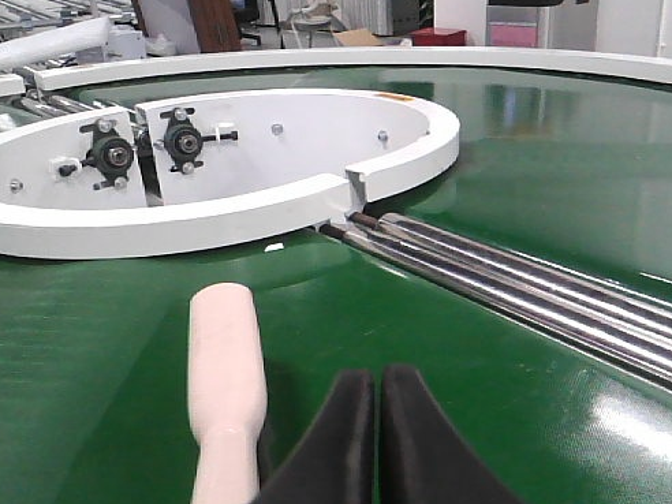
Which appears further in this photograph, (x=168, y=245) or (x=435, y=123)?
(x=435, y=123)

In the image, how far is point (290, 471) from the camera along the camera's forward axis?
8.4cm

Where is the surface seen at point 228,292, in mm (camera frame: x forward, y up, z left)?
(416, -25, 65)

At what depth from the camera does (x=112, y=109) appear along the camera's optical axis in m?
1.053

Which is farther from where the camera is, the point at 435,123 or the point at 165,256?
the point at 435,123

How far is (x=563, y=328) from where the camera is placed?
0.460 m

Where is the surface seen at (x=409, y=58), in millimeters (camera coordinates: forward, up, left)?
(1578, 455, -172)

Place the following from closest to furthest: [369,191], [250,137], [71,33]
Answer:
[369,191] < [250,137] < [71,33]

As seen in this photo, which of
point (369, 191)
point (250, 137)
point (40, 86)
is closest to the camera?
point (369, 191)

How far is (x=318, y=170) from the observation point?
113.2 centimetres

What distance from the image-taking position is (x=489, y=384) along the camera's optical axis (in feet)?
1.335

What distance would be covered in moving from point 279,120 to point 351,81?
37.1 centimetres

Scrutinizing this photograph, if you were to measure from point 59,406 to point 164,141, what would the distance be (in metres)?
0.731

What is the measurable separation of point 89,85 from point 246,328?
132.0 centimetres

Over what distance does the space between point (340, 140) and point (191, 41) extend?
117.1 cm

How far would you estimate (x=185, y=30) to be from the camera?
6.877ft

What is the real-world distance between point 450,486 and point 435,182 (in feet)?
2.366

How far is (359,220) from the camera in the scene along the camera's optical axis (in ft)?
2.203

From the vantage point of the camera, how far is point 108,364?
46.5cm

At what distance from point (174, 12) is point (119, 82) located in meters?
0.634

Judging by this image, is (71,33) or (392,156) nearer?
(392,156)

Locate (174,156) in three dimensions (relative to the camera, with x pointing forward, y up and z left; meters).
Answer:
(1.109, 0.155, 0.260)

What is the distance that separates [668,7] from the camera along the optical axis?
316.1cm
